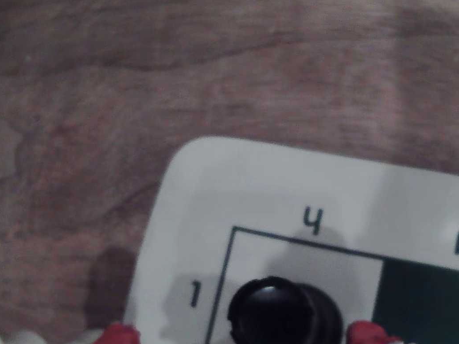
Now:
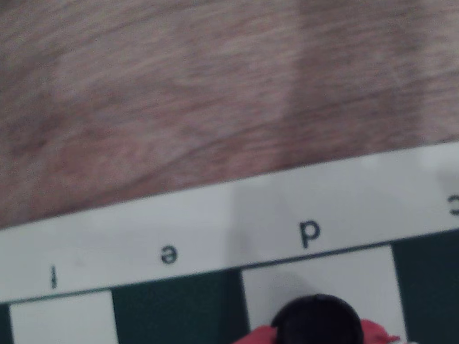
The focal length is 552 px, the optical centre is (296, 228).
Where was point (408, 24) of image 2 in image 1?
out of view
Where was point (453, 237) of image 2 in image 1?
out of view
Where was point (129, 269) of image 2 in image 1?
out of view
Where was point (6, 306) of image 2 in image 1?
out of view
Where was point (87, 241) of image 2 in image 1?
out of view
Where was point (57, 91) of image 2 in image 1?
out of view
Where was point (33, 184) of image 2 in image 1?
out of view
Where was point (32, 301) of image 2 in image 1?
out of view
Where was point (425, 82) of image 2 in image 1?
out of view
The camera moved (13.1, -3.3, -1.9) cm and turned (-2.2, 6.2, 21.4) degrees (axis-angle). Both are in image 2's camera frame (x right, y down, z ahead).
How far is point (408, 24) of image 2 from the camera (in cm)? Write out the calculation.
In image 1: out of view, so can't triangulate
Depth ≈ 14.2 cm
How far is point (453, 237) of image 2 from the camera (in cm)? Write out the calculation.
In image 1: out of view, so can't triangulate
Depth ≈ 13.1 cm
